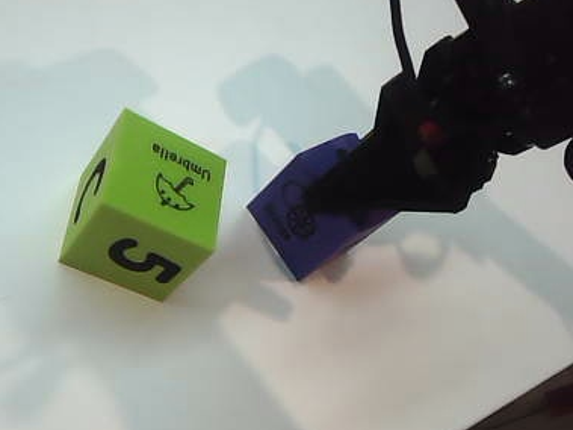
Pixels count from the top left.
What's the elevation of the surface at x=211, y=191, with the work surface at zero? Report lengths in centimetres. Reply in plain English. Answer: It's 5.6 centimetres up.
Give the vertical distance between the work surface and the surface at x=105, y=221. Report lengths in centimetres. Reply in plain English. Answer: Its height is 4.2 centimetres.
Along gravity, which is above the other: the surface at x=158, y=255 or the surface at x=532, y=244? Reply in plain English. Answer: It's the surface at x=158, y=255.
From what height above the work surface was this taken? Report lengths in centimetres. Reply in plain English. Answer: The camera is at 25.2 centimetres.
